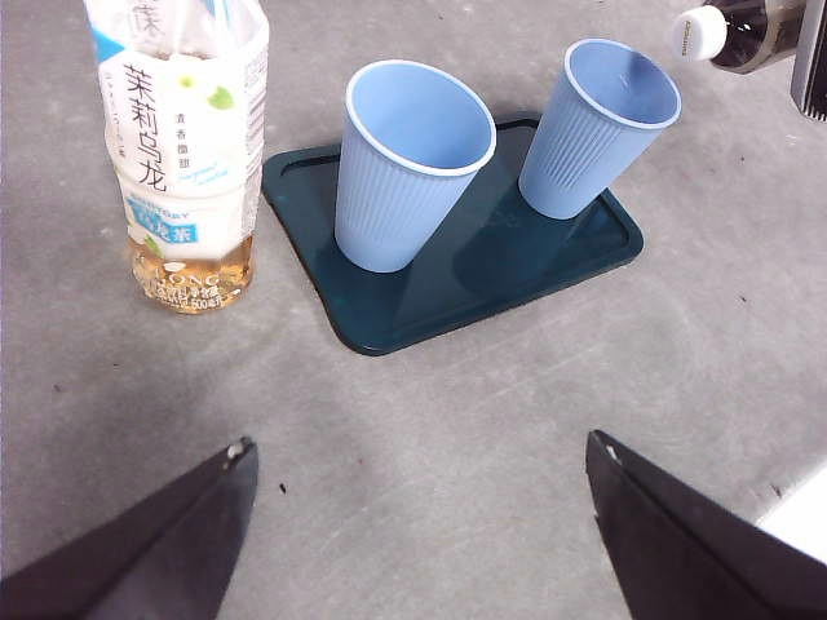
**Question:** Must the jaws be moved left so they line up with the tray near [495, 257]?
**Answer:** no

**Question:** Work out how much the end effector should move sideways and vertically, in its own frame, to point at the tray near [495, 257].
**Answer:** Shift 2.0 inches right and 1.6 inches down.

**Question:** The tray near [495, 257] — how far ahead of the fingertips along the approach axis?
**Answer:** I'd say 11.8 inches.

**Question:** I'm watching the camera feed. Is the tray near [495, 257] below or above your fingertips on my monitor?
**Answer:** In the photo, the tray near [495, 257] is above the fingertips.

